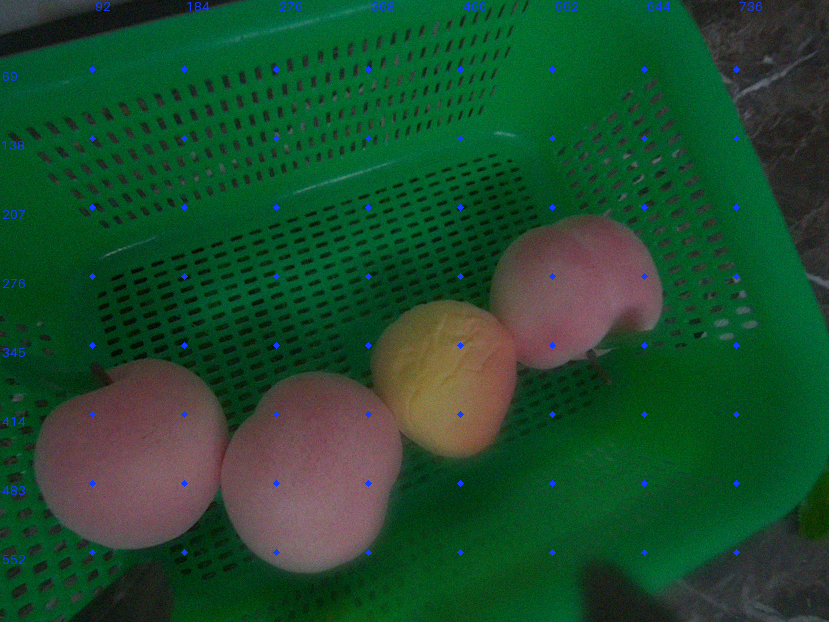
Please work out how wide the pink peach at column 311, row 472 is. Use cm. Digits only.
7.1

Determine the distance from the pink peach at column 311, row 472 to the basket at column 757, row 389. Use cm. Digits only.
21.7

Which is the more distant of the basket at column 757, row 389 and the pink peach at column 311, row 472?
basket

